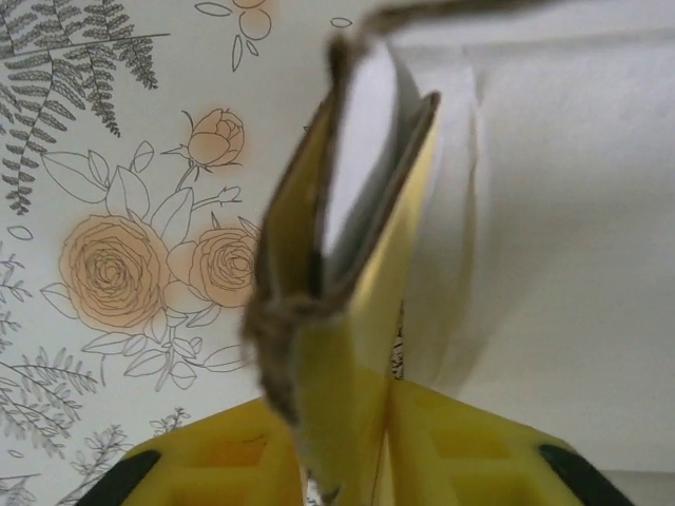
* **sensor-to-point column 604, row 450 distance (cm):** 12.5
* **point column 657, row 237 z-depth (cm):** 11.4
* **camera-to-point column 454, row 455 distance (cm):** 7.1
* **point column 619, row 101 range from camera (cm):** 11.0
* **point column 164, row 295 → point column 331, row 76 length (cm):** 8.8
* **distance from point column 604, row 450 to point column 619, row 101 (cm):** 10.3
